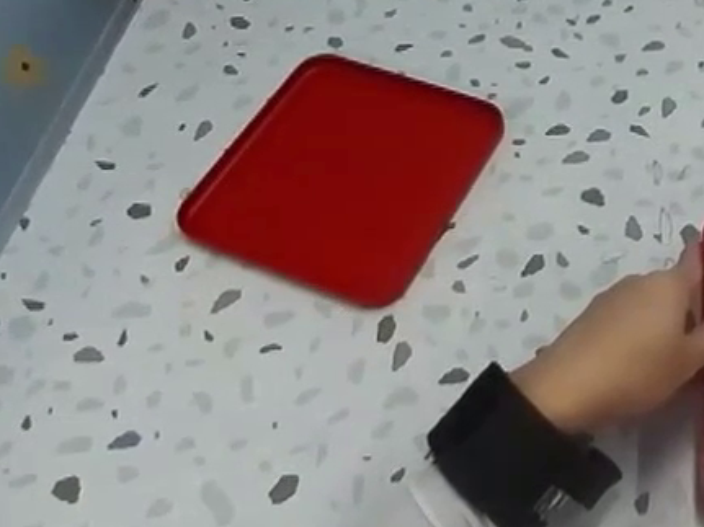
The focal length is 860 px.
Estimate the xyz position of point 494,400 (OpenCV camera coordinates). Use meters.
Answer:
(0.067, 0.067, 0.424)

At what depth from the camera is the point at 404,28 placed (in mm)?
743

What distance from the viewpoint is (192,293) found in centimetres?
66.1

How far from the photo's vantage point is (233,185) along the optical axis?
2.261 feet

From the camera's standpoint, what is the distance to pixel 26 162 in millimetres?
836

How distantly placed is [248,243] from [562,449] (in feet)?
1.045

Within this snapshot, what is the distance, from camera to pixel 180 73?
0.783 meters

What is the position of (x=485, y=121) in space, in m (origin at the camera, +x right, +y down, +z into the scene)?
(0.098, -0.109, 0.666)

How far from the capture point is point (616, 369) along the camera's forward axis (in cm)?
41.6

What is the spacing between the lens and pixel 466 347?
0.570 m

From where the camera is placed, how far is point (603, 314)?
0.438m

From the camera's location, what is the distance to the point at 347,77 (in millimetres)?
721

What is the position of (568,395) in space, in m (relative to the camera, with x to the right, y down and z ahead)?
(0.100, 0.065, 0.411)
